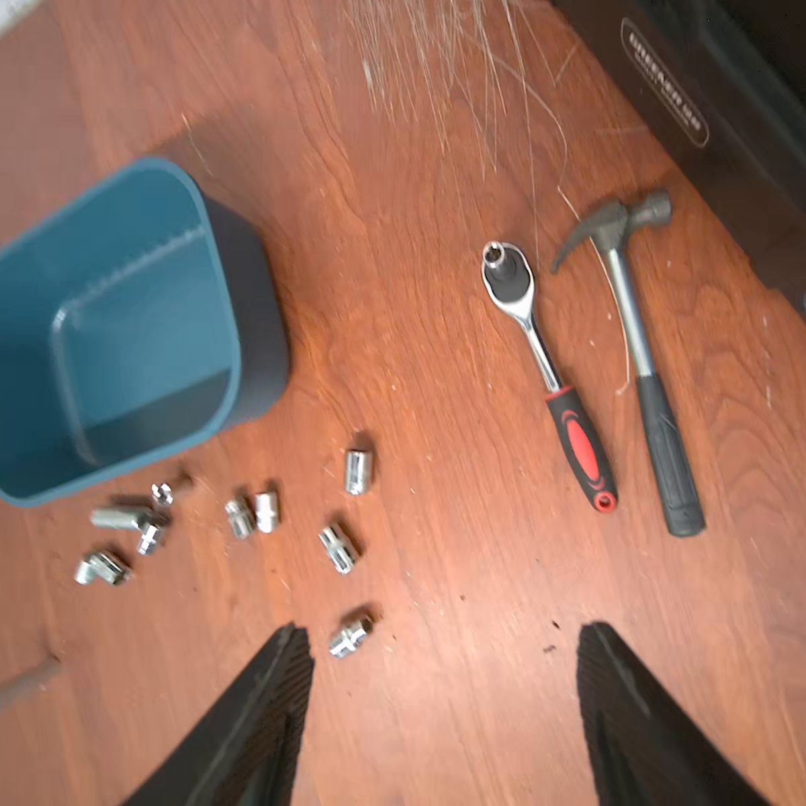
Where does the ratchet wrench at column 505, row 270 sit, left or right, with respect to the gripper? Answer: Right!
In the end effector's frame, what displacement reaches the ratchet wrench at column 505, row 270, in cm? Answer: Using the gripper's own axes, the move from the fingertips to the ratchet wrench at column 505, row 270 is 2.7 centimetres right, 3.7 centimetres up and 18.5 centimetres forward.
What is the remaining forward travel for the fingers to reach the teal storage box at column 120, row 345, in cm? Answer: About 27.4 centimetres along the axis.
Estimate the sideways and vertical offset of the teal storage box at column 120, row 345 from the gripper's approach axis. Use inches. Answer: Move the gripper 10.4 inches left and 1.5 inches down.
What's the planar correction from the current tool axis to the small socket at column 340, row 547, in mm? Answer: In gripper coordinates, pointing the fingers straight at the small socket at column 340, row 547 calls for a shift of 74 millimetres left and 125 millimetres down.
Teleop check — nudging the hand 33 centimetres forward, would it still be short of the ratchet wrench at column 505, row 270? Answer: Nope.
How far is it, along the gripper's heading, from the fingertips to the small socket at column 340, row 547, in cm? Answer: Still 16.1 centimetres.
